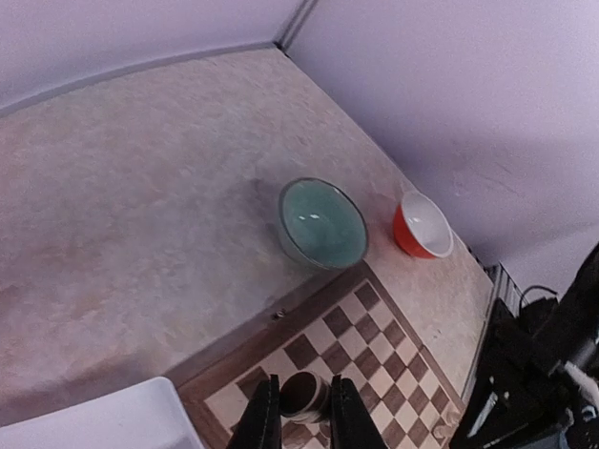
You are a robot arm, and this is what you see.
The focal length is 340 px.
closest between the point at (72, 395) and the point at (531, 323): The point at (72, 395)
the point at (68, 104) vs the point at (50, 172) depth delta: 2.0 in
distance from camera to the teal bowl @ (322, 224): 16.6 in
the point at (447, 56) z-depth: 22.1 in
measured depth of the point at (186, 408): 9.6 in
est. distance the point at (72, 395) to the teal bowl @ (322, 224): 13.3 in
